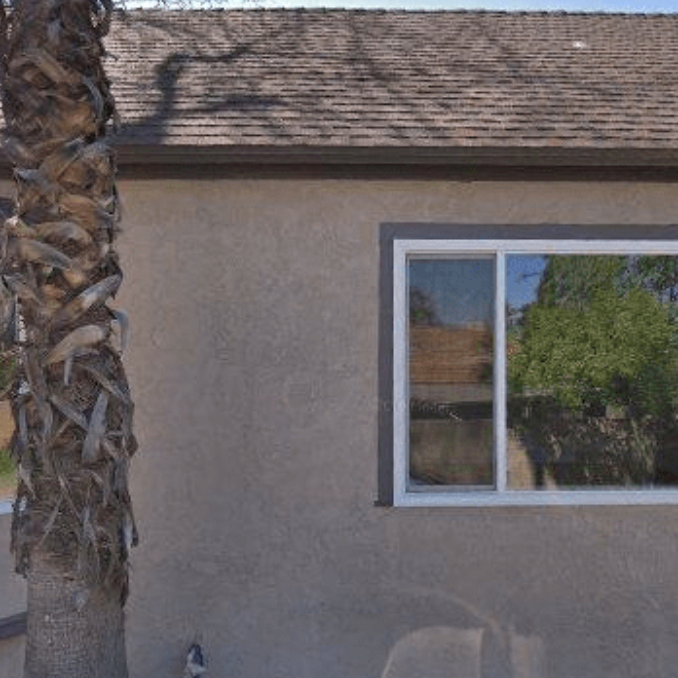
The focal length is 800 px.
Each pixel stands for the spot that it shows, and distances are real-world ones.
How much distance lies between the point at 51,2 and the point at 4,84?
0.38 m

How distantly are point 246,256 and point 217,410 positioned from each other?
909mm

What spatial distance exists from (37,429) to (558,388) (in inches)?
116

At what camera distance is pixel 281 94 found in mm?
5153

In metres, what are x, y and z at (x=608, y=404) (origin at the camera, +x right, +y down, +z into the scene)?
(1.62, 0.39, 4.78)

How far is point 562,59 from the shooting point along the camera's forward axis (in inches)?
234

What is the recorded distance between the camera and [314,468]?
462cm

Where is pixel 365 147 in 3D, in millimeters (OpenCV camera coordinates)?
(149, -1068, 4507)

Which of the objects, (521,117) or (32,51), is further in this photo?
(521,117)

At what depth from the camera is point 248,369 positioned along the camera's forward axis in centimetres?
465

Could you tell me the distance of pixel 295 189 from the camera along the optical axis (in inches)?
185

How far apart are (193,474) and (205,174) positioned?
1738 millimetres

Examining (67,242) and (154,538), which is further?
(154,538)

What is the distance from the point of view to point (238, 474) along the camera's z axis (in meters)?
4.63

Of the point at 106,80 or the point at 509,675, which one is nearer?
the point at 106,80

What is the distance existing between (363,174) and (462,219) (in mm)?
635

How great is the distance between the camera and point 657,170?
4721 mm

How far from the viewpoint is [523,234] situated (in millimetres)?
4687

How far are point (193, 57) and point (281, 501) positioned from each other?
3.31m

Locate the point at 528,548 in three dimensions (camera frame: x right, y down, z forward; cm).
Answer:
(111, 122, 462)

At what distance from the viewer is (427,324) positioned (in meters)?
4.73
